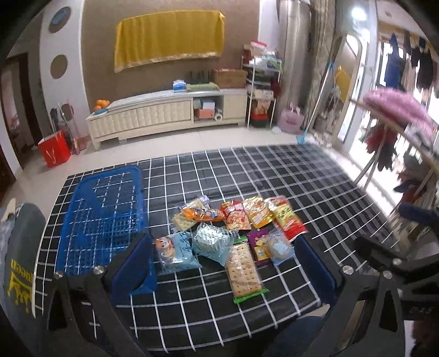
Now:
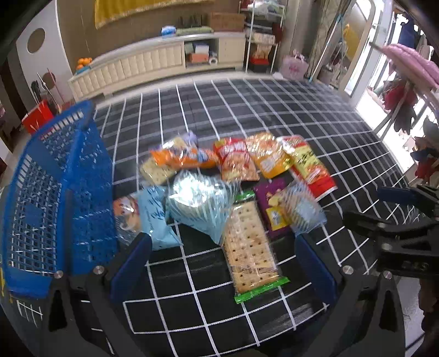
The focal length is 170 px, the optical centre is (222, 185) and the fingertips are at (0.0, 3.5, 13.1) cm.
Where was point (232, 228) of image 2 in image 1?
[232, 258]
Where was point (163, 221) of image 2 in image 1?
[190, 252]
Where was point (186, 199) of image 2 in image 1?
[205, 240]
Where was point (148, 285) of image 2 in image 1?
[176, 294]
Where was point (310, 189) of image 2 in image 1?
[285, 234]
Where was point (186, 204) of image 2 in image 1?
[205, 242]
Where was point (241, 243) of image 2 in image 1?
[238, 267]
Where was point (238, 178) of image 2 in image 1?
[236, 228]
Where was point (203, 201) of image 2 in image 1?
[215, 241]
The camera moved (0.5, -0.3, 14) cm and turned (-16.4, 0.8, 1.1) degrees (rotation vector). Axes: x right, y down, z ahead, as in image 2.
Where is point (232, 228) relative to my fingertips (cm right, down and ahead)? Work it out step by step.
Same point in image 1: (232, 258)
Lens distortion: too large to triangulate
Estimated depth ≈ 21.1 cm
Right of the camera ≈ 1.3 cm
Down from the camera ≈ 5.5 cm
Offset = (right, down, depth) - fingertips = (1.3, 5.5, 21.1) - (0.0, 3.5, 13.1) = (1.3, 2.0, 8.0) cm
Is that point where the fingertips would close? no
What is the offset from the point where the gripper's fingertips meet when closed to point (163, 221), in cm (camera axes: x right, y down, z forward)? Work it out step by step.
Same point in image 1: (190, 252)
Lens distortion: small
Corrected for the turn = (190, 252) rotated by (16.4, -0.8, -1.1) degrees = (190, 201)
Parallax in x = 190 - 163 = 27 px
Pixels from centre = 190 - 222 = -32 px
Depth = (focal length * move right - pixels from centre * move ahead) / parallax = (170 * 0.5 - (-32) * 14) / 27 = (85 - (-448)) / 27 = 533 / 27 = 19.7 cm
Right of the camera ≈ -7.3 cm
Down from the camera ≈ 4.4 cm
Offset = (right, down, depth) - fingertips = (-7.3, 4.4, 19.7) - (0.0, 3.5, 13.1) = (-7.3, 0.9, 6.6) cm
Is that point where the fingertips would close? no
